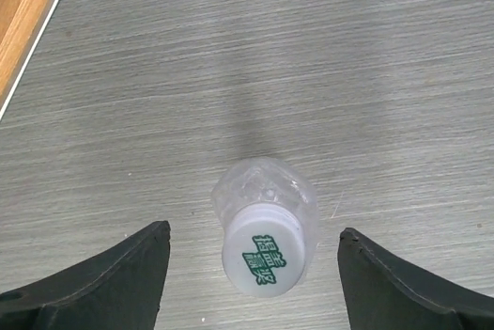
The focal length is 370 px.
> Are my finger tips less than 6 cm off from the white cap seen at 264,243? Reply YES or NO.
YES.
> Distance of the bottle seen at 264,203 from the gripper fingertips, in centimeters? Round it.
The fingertips are 2 cm from the bottle seen at 264,203.
